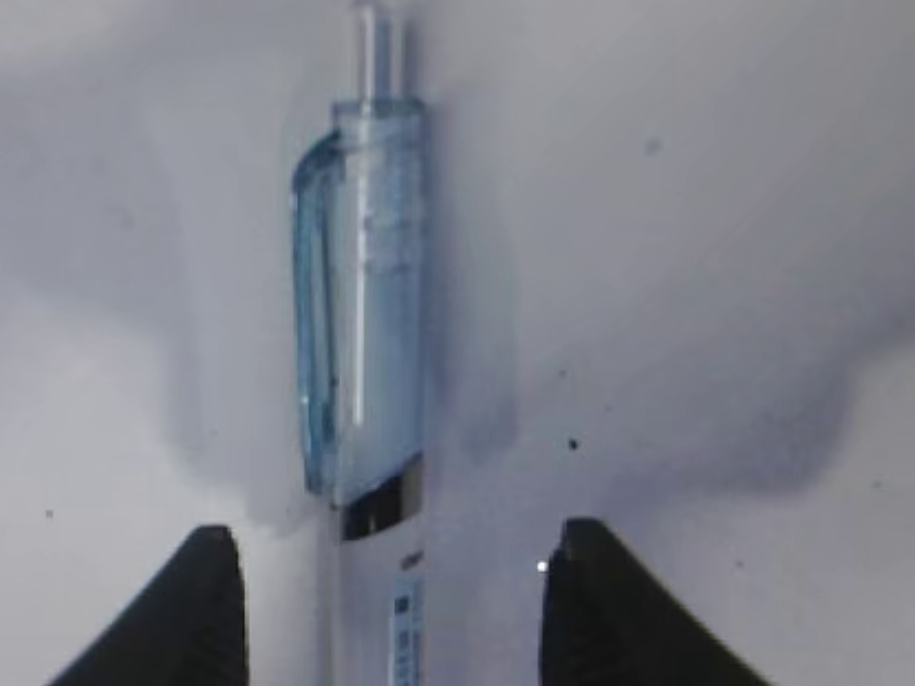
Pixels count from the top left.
Query: Is the blue clip located at (311, 325) at a distance of less than 7 cm from the tips of the gripper fingers?
Result: Yes
